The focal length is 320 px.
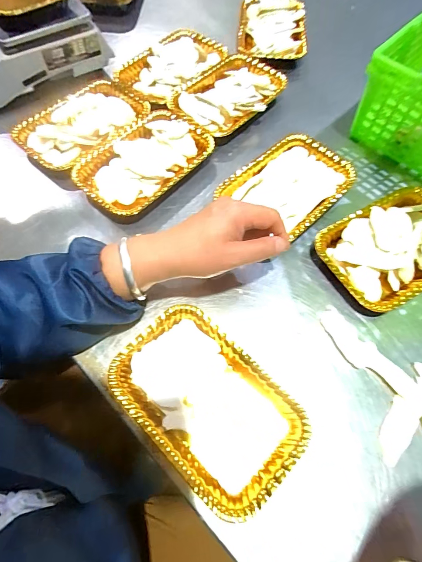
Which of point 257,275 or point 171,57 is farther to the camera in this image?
point 171,57

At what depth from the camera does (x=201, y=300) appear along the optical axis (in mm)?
371

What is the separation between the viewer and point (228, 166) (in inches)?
18.42

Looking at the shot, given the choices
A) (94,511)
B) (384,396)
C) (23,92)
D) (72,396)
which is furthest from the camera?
(23,92)

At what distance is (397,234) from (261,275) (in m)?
0.17

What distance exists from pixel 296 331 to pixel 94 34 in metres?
0.52

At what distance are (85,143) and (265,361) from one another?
0.38 meters

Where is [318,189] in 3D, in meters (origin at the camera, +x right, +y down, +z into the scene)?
(0.146, -0.125, 0.439)

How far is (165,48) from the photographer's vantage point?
1.768ft

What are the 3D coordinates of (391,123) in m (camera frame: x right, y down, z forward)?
(0.252, -0.220, 0.456)

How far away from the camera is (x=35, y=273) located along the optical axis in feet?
0.96

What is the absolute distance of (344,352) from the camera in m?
0.35

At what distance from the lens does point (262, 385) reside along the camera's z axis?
0.32 m

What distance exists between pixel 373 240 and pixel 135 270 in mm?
284

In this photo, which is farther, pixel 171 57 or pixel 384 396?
pixel 171 57

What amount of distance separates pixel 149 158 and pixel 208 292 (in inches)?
8.36

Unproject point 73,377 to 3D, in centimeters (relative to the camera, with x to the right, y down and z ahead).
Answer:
(-16.6, 11.7, 37.7)

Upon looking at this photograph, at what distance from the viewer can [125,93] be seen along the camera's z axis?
1.622 feet

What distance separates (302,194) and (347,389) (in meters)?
0.25

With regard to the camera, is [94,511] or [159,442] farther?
[159,442]

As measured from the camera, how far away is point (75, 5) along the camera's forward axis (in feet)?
1.51

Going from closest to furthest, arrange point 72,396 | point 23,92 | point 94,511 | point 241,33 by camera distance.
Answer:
point 94,511 → point 72,396 → point 23,92 → point 241,33

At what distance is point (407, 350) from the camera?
14.30 inches
